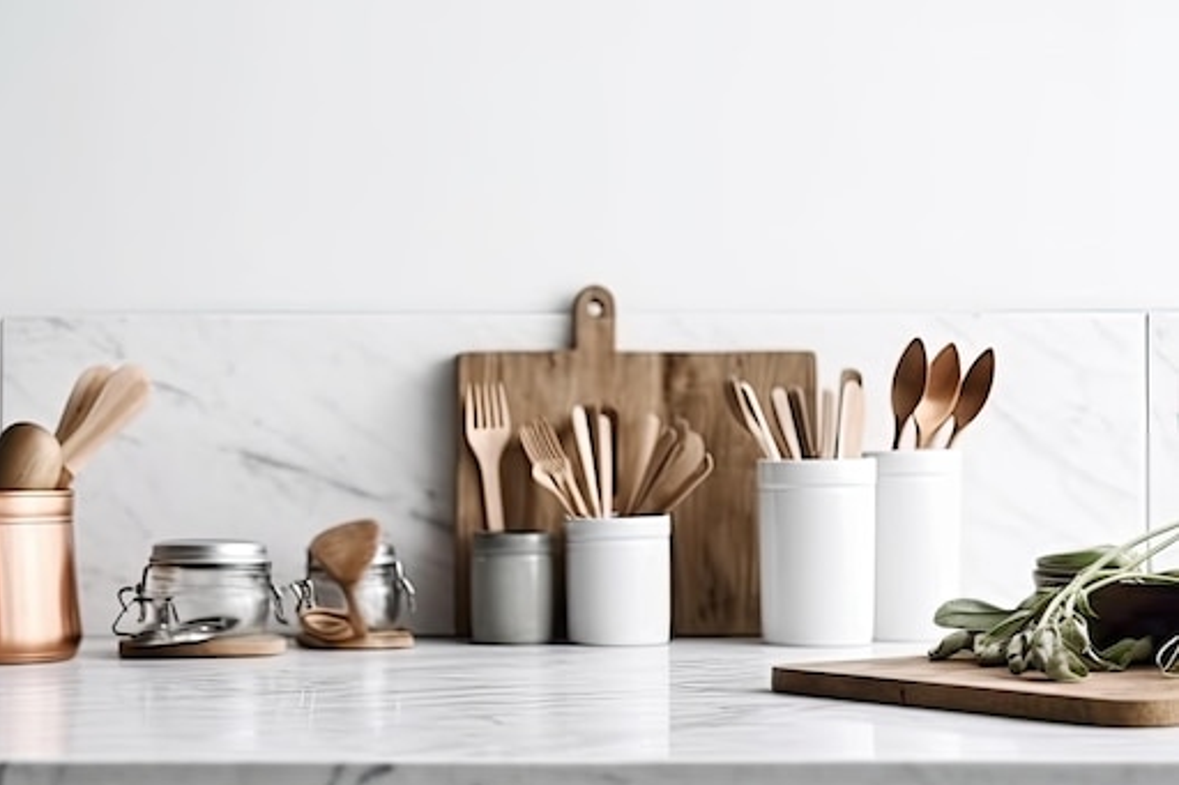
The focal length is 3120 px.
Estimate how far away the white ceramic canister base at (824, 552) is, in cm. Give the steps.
Opposite edges: (819, 459), (819, 647)
Actual size across the line of sight ≈ 16.1 cm
Apparent size = 647 − 459 = 188 px
Depth = focal length × actual size / apparent size = 3120 × 16.1 / 188 = 267.2 cm
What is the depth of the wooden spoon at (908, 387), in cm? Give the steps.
Opposite edges: (918, 337), (893, 449)
Actual size across the line of sight ≈ 10.0 cm
Apparent size = √((918 − 893)² + (449 − 337)²) = 115 px
Depth = focal length × actual size / apparent size = 3120 × 10.0 / 115 = 271.3 cm
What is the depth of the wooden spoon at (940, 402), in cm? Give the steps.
Opposite edges: (954, 344), (922, 448)
Actual size across the line of sight ≈ 9.5 cm
Apparent size = √((954 − 922)² + (448 − 344)²) = 109 px
Depth = focal length × actual size / apparent size = 3120 × 9.5 / 109 = 271.9 cm
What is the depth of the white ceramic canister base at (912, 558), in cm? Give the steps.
Opposite edges: (917, 449), (917, 642)
Actual size across the line of sight ≈ 16.8 cm
Apparent size = 642 − 449 = 193 px
Depth = focal length × actual size / apparent size = 3120 × 16.8 / 193 = 271.6 cm
